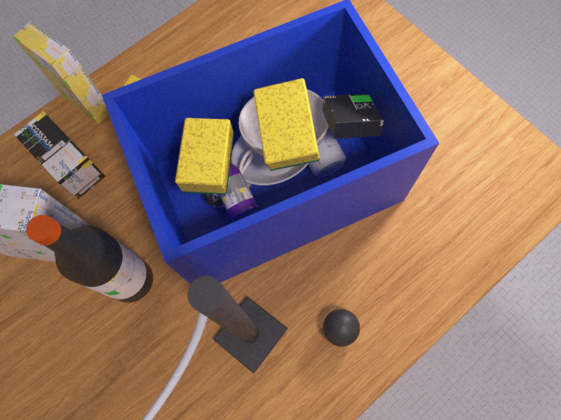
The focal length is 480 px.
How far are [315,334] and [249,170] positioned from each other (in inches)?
11.18

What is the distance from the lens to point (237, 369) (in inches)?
29.66

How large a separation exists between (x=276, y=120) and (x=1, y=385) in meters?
0.595

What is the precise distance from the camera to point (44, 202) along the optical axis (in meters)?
0.648

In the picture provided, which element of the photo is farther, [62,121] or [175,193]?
[62,121]

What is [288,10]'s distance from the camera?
974mm

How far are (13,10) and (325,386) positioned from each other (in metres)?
1.876

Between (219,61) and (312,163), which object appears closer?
(219,61)

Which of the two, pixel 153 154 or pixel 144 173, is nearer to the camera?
pixel 144 173

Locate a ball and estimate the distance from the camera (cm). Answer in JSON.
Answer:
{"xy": [341, 327], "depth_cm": 71.4}

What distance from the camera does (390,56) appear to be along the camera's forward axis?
0.931 meters

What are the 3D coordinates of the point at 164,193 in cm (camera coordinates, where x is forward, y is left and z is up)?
(78.9, 19.0, 2.7)

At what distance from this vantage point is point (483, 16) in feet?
5.842

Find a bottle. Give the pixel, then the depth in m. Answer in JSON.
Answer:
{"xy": [238, 195], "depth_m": 0.705}

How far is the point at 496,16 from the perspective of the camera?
5.836 ft

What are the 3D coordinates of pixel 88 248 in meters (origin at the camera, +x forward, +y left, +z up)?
(0.591, 0.235, -0.048)

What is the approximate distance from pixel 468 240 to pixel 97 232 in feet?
1.908

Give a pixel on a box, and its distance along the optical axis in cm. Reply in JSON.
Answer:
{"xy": [62, 71], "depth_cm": 75.3}

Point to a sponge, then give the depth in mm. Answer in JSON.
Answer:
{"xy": [286, 124], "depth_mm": 666}

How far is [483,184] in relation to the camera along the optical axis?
0.840m

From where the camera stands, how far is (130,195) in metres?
0.854
